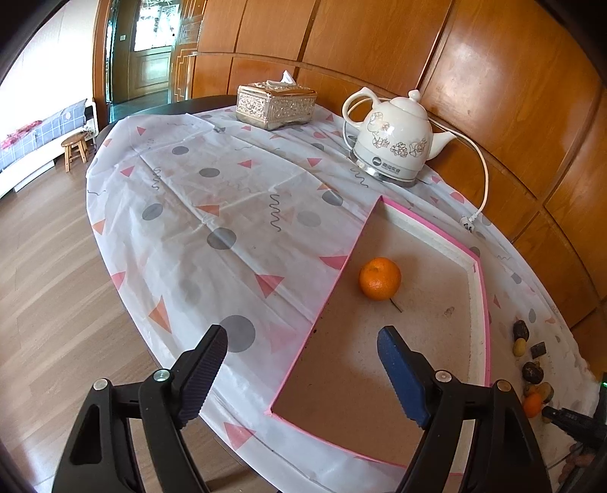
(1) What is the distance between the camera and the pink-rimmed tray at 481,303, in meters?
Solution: The pink-rimmed tray at 481,303 sits about 0.227 meters away.
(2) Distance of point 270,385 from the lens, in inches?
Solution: Around 6.1 inches.
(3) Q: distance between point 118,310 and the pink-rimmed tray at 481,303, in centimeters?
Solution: Around 41.8 centimeters, point to point.
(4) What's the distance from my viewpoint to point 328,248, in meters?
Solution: About 0.256 meters from the camera.
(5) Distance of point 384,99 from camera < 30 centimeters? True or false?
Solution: false
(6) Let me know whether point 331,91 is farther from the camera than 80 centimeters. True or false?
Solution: false
